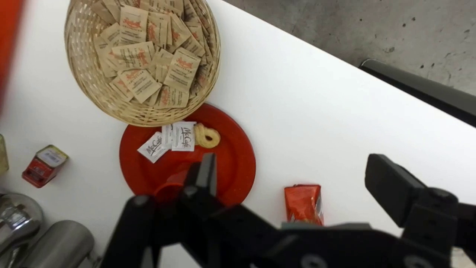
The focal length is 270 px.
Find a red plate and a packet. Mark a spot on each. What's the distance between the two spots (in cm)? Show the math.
Red plate: at (146, 175), depth ~ 53.4 cm
Packet: at (142, 86), depth ~ 43.2 cm
Offset across the image ~ 15.9 cm
Depth offset = 53.4 - 43.2 = 10.2 cm
Distance = sqrt(offset across the image**2 + depth offset**2) = sqrt(15.9**2 + 10.2**2) = 18.9 cm
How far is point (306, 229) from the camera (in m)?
0.098
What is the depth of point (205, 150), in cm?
51.0
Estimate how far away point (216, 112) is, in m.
0.473
